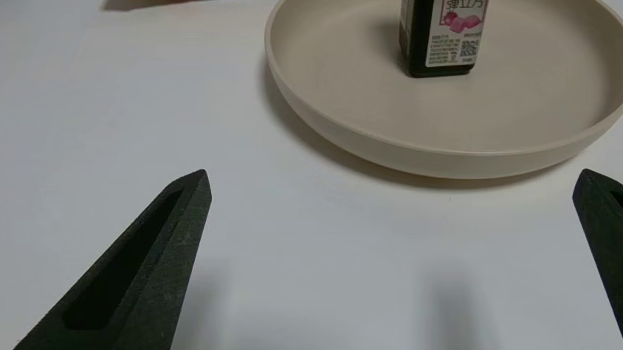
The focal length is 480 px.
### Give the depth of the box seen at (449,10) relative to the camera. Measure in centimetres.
Roughly 26.3 centimetres from the viewpoint.

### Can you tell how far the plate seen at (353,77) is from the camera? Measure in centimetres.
It's about 29.4 centimetres away.

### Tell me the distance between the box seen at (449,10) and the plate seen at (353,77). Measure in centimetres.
Around 6.6 centimetres, point to point.

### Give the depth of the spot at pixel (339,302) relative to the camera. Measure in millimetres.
The camera is 189 millimetres from the spot at pixel (339,302).

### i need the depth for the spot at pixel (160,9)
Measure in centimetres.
Estimated at 37.8 centimetres.

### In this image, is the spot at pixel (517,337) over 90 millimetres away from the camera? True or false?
True

